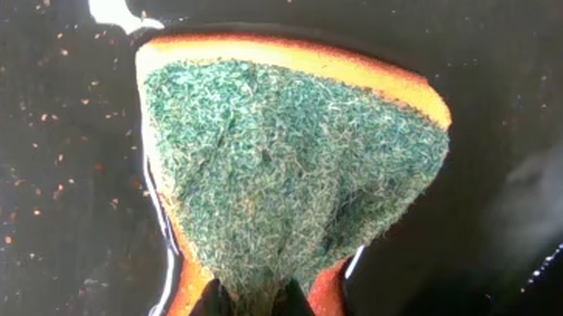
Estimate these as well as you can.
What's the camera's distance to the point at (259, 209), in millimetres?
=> 93 mm
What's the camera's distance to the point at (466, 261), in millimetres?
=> 122 mm
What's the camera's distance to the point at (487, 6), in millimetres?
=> 110 mm
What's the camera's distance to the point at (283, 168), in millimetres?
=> 95 mm
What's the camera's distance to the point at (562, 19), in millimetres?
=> 112 mm
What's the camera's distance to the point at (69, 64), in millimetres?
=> 104 mm
